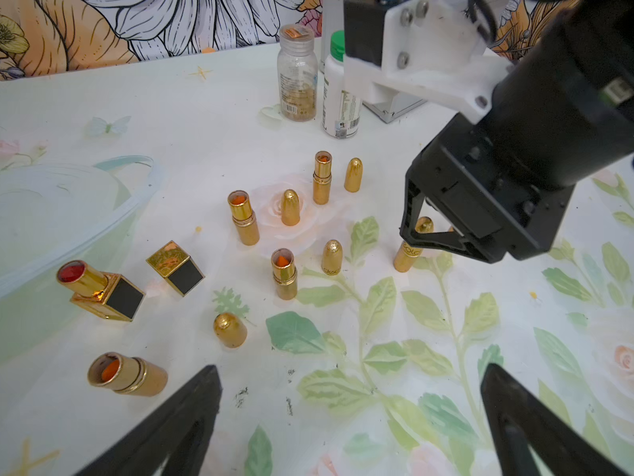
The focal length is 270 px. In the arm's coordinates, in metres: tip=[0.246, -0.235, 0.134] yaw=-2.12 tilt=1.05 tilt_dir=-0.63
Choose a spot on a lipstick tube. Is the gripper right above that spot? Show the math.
Lipstick tube: pixel (107, 294)
Where the gripper would land: (332, 401)
Gap right in the picture: about -0.165 m
Gap up in the picture: about 0.059 m
Picture right, in the arm's axes = (cos(yaw), sin(yaw)) = (cos(-2.12), sin(-2.12)) = (-0.522, -0.853)
Picture up, in the arm's axes = (-sin(yaw), cos(yaw)) = (0.853, -0.522)
Move = gap right * picture right + gap up * picture up = -0.165 * (-0.522, -0.853) + 0.059 * (0.853, -0.522) = (0.136, 0.110) m
Target = tip + move = (0.246, -0.235) + (0.136, 0.110) = (0.382, -0.125) m
Distance to move = sqrt(0.136^2 + 0.110^2) = 0.175 m
Lined up (within 0.02 m)? 0.175 >= 0.02, so no
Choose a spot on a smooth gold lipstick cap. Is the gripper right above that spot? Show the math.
Smooth gold lipstick cap: pixel (332, 252)
Where the gripper would land: (332, 401)
Gap right in the picture: about -0.007 m
Gap up in the picture: about 0.105 m
Picture right, in the arm's axes = (cos(yaw), sin(yaw)) = (cos(-2.12), sin(-2.12)) = (-0.522, -0.853)
Picture up, in the arm's axes = (-sin(yaw), cos(yaw)) = (0.853, -0.522)
Move = gap right * picture right + gap up * picture up = -0.007 * (-0.522, -0.853) + 0.105 * (0.853, -0.522) = (0.093, -0.049) m
Target = tip + move = (0.246, -0.235) + (0.093, -0.049) = (0.339, -0.284) m
Distance to move = sqrt(0.093^2 + (-0.049)^2) = 0.105 m
Lined up (within 0.02 m)? 0.105 >= 0.02, so no
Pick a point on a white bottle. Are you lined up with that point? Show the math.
White bottle: pixel (342, 106)
Where the gripper would land: (332, 401)
Gap right in the picture: about -0.001 m
Gap up in the picture: about 0.291 m
Picture right, in the arm's axes = (cos(yaw), sin(yaw)) = (cos(-2.12), sin(-2.12)) = (-0.522, -0.853)
Picture up, in the arm's axes = (-sin(yaw), cos(yaw)) = (0.853, -0.522)
Move = gap right * picture right + gap up * picture up = -0.001 * (-0.522, -0.853) + 0.291 * (0.853, -0.522) = (0.249, -0.151) m
Target = tip + move = (0.246, -0.235) + (0.249, -0.151) = (0.495, -0.386) m
Distance to move = sqrt(0.249^2 + (-0.151)^2) = 0.291 m
Lined up (within 0.02 m)? 0.291 >= 0.02, so no
